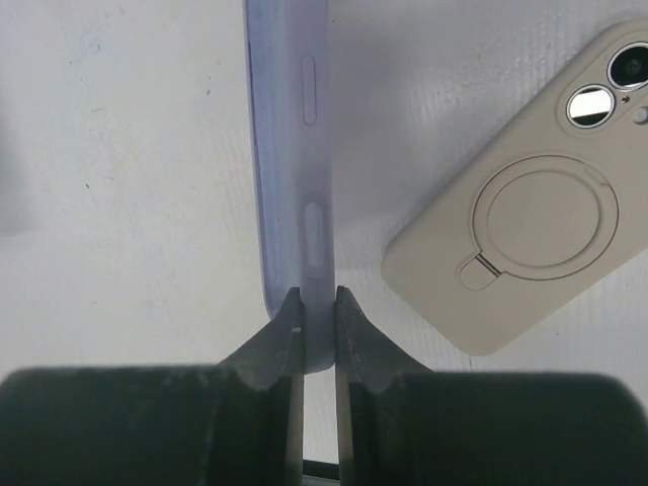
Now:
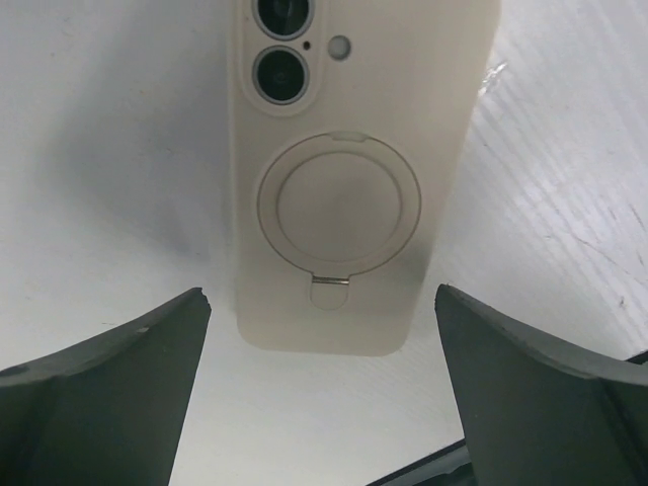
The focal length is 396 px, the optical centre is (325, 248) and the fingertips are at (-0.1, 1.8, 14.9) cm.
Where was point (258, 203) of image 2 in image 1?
[496, 175]
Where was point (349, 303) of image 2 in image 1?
[485, 292]
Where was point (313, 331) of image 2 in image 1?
[437, 295]
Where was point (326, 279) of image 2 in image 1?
[486, 262]
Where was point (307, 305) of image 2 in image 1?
[453, 272]
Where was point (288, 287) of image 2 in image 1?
[454, 248]
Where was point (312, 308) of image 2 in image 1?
[455, 277]
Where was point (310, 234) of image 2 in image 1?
[506, 222]
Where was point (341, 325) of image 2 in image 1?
[462, 305]
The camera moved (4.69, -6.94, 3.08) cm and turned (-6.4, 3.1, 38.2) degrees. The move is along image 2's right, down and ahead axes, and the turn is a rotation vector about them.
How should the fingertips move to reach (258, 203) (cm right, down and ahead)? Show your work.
In image 1: (496, 175)
Lens distortion: small
With the camera's turn undone = (496, 175) rotated by (6.4, -3.1, -38.2) degrees = (382, 46)
Disparity in y = 46 - 203 = -157 px
Pixels from centre = 46 - 248 = -202 px
Depth = (focal length × move down - pixels from centre × move ahead) / disparity = (396 × (-6.94) - (-202) × 3.08) / (-157) = (-2748.24 - (-622.16)) / (-157) = -2126.08 / (-157) = 13.5 cm
Right of the camera = (x - centre x) × depth / focal length = (258 - 325) × 13.5 / 396 = -2.3 cm
Down from the camera = (y - centre y) × depth / focal length = (203 - 248) × 13.5 / 396 = -1.5 cm
From the fingertips = (right, down, depth) - fingertips = (-2.3, -1.5, 13.5) - (-0.1, 1.8, 14.9) = (-2.2, -3.3, -1.4) cm
Between the fingers? no
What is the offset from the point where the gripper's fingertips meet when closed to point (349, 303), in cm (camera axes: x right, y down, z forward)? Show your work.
In image 1: (485, 292)
Lens distortion: small
With the camera's turn undone = (485, 292) rotated by (6.4, -3.1, -38.2) degrees = (442, 150)
Disparity in y = 150 - 303 = -153 px
Pixels from centre = 150 - 248 = -98 px
Depth = (focal length × move down - pixels from centre × move ahead) / disparity = (396 × (-6.94) - (-98) × 3.08) / (-153) = (-2748.24 - (-301.84)) / (-153) = -2446.4 / (-153) = 16.0 cm
Right of the camera = (x - centre x) × depth / focal length = (349 - 325) × 16.0 / 396 = 1.0 cm
Down from the camera = (y - centre y) × depth / focal length = (303 - 248) × 16.0 / 396 = 2.2 cm
From the fingertips = (right, down, depth) - fingertips = (1.0, 2.2, 16.0) - (-0.1, 1.8, 14.9) = (1.1, 0.4, 1.1) cm
Between the fingers? maybe
